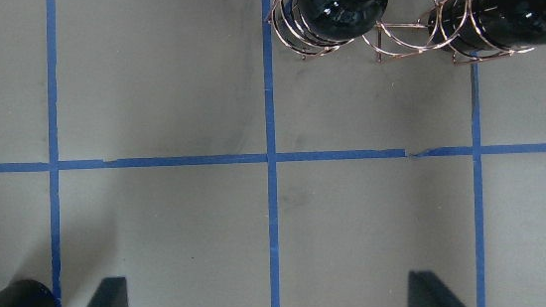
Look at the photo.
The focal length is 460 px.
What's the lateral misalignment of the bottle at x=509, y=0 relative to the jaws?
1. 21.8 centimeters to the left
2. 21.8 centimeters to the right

2. 21.8 centimeters to the right

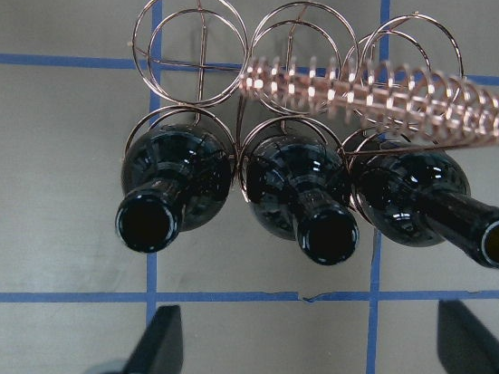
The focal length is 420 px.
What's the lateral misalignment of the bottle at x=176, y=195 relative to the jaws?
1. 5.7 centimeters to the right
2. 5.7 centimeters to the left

2. 5.7 centimeters to the left

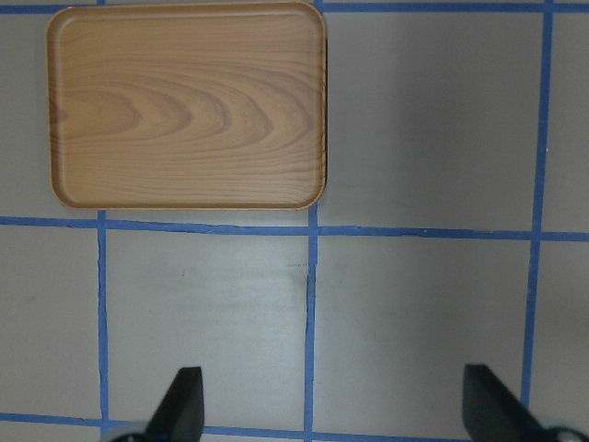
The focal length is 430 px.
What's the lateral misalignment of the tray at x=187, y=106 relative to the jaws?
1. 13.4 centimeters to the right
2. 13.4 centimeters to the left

2. 13.4 centimeters to the left

